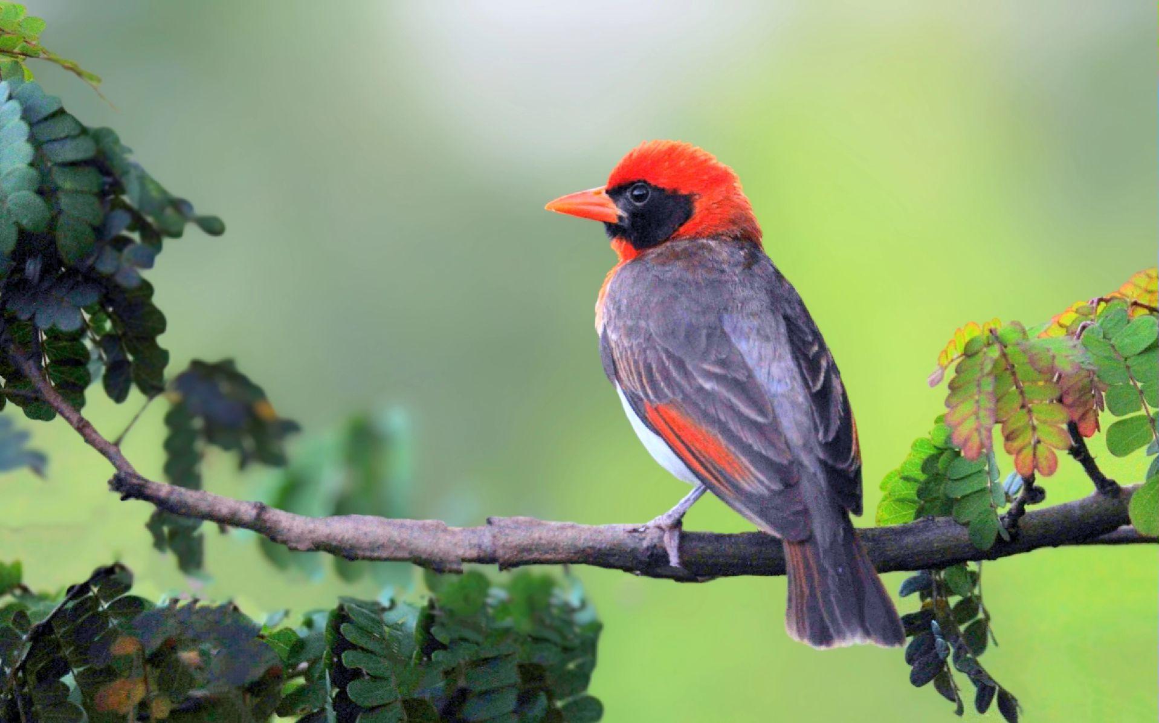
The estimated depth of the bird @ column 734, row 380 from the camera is 396 mm.
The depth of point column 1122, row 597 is 506 mm.
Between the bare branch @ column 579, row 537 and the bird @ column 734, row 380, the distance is 75 mm.
